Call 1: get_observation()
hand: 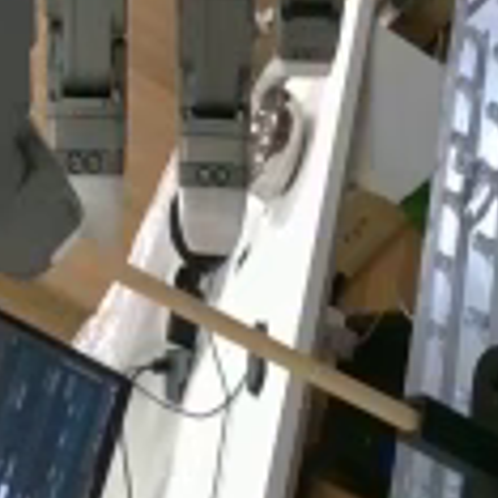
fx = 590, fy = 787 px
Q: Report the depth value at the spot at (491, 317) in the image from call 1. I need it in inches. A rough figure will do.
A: ~10 inches
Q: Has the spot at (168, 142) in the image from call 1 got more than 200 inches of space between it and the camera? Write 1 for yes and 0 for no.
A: 0
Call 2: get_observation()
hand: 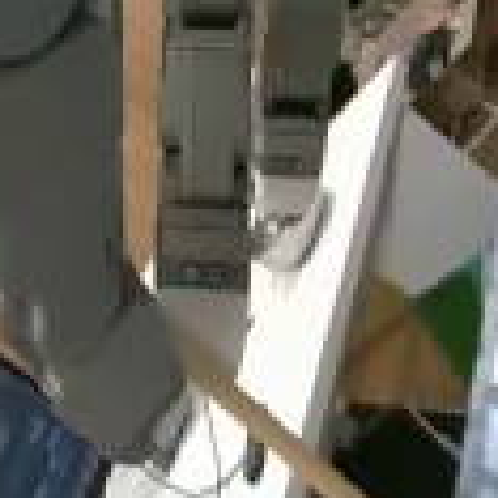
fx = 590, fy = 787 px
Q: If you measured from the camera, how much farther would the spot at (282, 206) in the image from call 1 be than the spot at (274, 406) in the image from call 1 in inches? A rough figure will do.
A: ~6 inches
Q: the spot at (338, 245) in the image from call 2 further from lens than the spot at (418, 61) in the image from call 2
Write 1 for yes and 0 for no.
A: 0
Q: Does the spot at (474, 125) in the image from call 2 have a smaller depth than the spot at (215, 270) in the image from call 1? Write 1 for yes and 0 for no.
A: 0
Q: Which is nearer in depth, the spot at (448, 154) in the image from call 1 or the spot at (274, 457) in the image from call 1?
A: the spot at (448, 154) in the image from call 1
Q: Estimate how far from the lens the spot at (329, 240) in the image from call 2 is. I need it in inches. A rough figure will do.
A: ~26 inches
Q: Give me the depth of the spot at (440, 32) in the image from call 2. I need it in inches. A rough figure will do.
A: ~83 inches
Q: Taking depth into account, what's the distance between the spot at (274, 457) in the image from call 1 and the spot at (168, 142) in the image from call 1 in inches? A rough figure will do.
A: ~89 inches
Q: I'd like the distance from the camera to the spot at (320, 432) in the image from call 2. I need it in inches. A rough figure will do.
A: ~22 inches
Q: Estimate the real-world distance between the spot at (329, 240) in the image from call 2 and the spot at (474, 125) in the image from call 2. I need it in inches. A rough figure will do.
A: ~63 inches
